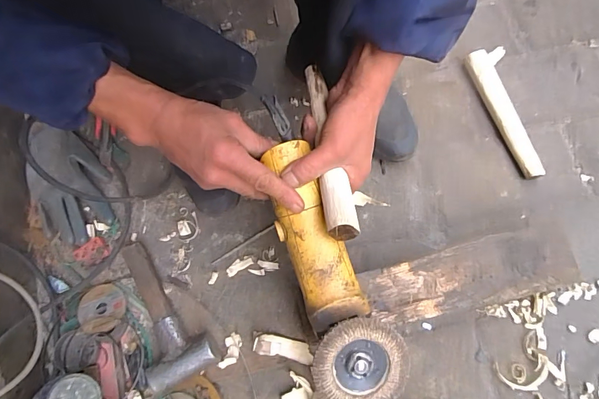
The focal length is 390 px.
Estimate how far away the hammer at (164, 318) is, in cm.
52.9
